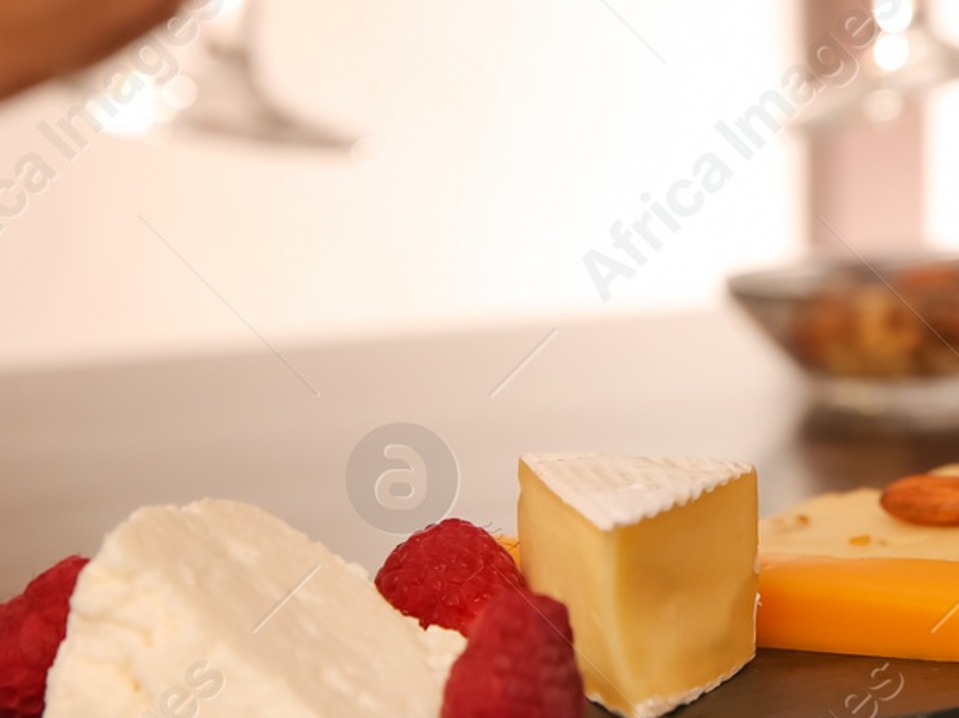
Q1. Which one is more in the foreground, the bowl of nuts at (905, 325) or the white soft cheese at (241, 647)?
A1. white soft cheese

